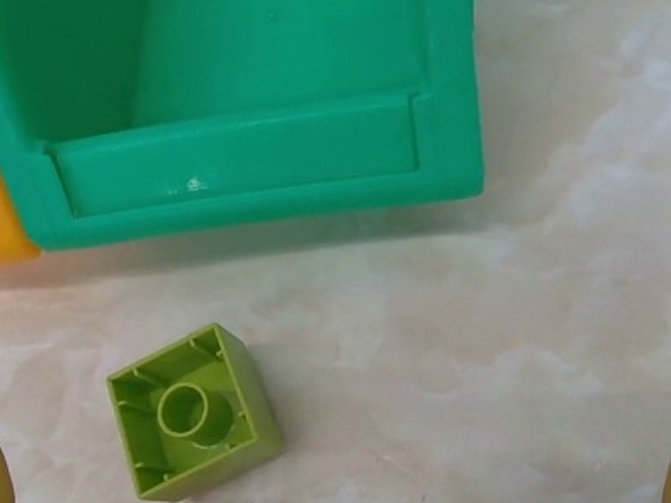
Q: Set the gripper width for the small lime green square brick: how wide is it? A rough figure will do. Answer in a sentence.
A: The real width of the small lime green square brick is roughly 35 millimeters.
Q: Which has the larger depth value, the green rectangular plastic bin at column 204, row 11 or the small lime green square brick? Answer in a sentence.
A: Comparing the small lime green square brick and the green rectangular plastic bin at column 204, row 11, the more distant object is the green rectangular plastic bin.
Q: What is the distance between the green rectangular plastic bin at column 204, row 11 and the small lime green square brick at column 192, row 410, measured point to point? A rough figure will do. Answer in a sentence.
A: The vector from the green rectangular plastic bin at column 204, row 11 to the small lime green square brick at column 192, row 410 has a length of 143 millimeters.
